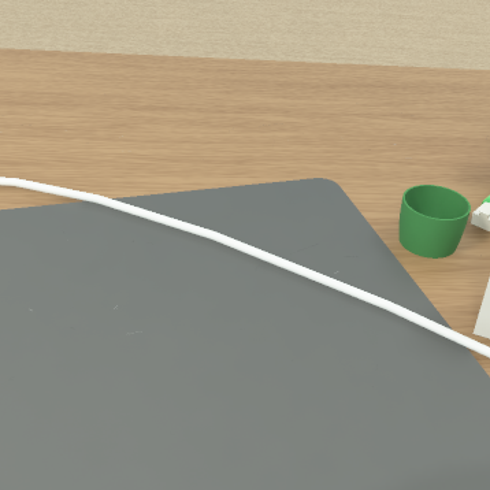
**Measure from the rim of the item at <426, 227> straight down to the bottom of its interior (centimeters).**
2.0

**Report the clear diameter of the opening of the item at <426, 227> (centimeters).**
3.0

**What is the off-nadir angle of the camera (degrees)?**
56

